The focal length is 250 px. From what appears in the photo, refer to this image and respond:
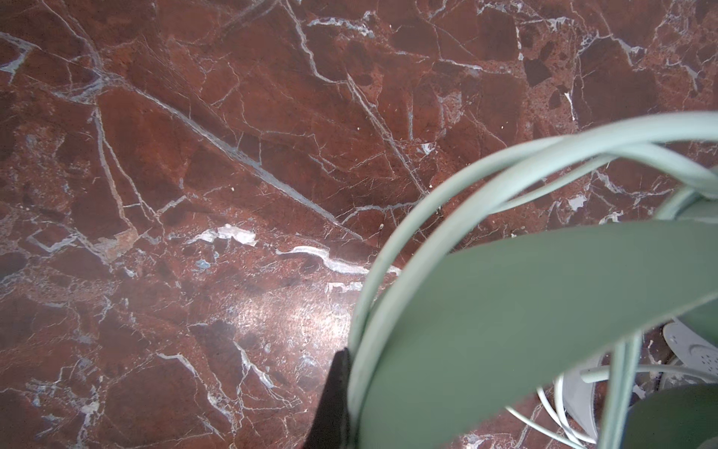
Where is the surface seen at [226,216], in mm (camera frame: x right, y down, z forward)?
(-111, -5, 213)

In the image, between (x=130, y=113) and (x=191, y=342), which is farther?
(x=191, y=342)

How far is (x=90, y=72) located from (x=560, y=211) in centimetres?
42.8

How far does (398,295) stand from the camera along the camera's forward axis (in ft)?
0.224

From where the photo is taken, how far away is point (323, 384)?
0.242 metres

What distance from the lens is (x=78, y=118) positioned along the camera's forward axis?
190mm

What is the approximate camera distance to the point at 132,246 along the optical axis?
0.205 m

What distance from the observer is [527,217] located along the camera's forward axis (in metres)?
0.256

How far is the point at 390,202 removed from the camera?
23.3cm

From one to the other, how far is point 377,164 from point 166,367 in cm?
24.9

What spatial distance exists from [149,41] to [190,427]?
0.305 meters

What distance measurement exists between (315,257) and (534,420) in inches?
11.98

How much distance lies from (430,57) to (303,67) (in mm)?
113

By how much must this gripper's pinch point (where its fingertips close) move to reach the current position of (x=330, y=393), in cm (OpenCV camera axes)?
(-0.7, -0.4, -2.0)

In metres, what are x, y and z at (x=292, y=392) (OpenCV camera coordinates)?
(-0.061, 0.150, 0.239)

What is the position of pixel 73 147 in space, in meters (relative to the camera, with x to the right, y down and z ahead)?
(-0.217, -0.054, 0.192)

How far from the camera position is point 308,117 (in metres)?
0.214

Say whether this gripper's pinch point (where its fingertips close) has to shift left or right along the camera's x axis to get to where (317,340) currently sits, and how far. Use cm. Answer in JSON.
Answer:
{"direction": "left", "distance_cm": 3.7}

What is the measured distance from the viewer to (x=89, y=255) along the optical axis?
0.660 ft

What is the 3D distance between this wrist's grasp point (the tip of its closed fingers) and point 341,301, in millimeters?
144

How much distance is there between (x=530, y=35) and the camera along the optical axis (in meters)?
0.236

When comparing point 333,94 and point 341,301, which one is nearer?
point 333,94

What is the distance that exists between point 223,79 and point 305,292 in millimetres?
180

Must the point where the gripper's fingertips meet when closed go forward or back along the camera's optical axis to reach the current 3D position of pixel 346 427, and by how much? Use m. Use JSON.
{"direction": "back", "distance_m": 0.029}
